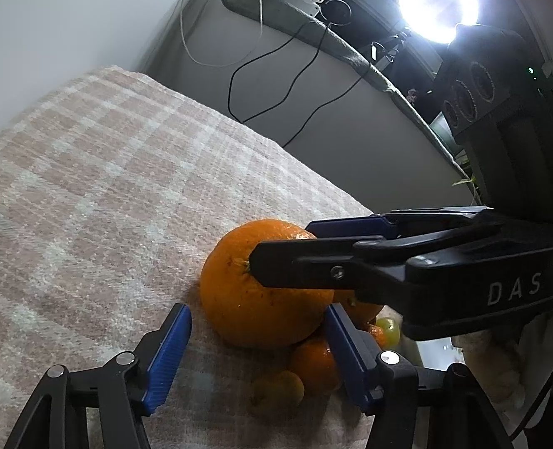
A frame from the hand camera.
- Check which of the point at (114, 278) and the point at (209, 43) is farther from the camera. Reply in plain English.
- Of the two, the point at (114, 278) and the point at (209, 43), the farther is the point at (209, 43).
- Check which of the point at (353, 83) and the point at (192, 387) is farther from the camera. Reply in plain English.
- Of the two, the point at (353, 83) and the point at (192, 387), the farther is the point at (353, 83).
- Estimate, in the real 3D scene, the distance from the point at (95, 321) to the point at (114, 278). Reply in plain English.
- The segment joining the point at (95, 321) and the point at (114, 278) has a length of 2.7 cm.
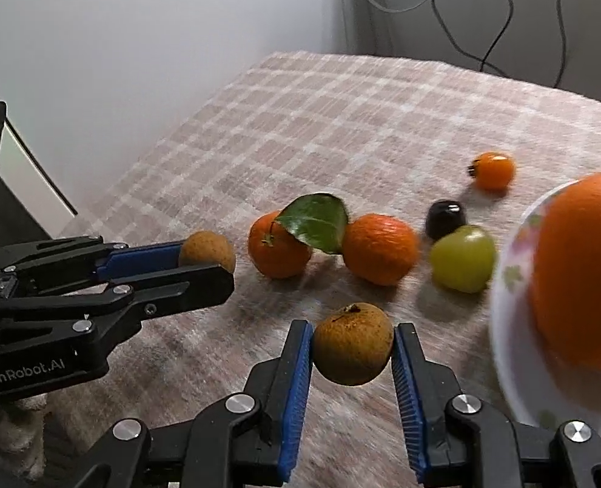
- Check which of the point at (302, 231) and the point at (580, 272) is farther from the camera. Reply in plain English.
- Of the two, the point at (302, 231) and the point at (580, 272), the farther is the point at (302, 231).
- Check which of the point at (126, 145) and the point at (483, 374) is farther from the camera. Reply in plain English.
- Of the two, the point at (126, 145) and the point at (483, 374), the farther is the point at (126, 145).
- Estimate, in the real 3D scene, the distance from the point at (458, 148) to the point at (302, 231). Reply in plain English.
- The segment joining the point at (458, 148) and the point at (302, 231) has a length of 14.3 cm.
